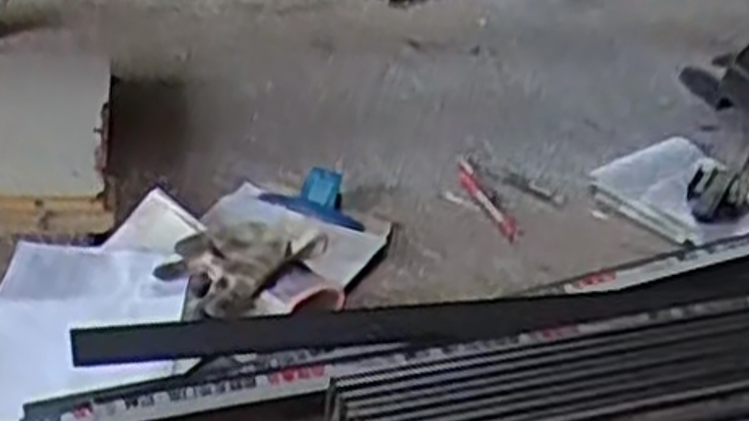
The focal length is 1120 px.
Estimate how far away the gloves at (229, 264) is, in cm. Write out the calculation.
Edges: (187, 313), (296, 223)
True size ≈ 16.2 cm
Size in pixels = √((296 − 187)² + (313 − 223)²) = 141 px
Distance = focal length × true size ÷ size in pixels = 1120 × 16.2 ÷ 141 = 128.7 cm
